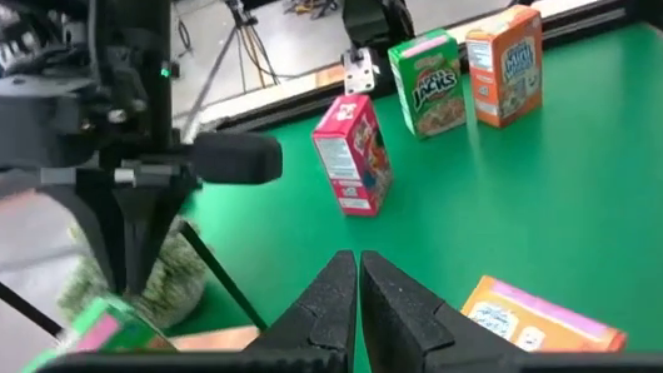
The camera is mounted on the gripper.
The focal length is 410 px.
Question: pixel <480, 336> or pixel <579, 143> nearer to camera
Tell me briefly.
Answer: That's pixel <480, 336>.

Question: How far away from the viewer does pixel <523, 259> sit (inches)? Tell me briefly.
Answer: Depth: 14.7 inches.

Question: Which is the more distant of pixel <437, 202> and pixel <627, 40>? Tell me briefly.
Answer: Pixel <627, 40>, it's more distant.

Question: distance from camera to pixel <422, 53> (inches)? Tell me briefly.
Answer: Around 18.9 inches.

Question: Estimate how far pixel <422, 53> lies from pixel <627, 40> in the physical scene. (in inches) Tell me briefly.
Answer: My estimate is 12.4 inches.

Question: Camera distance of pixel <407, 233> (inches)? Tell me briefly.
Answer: Looks like 17.3 inches.

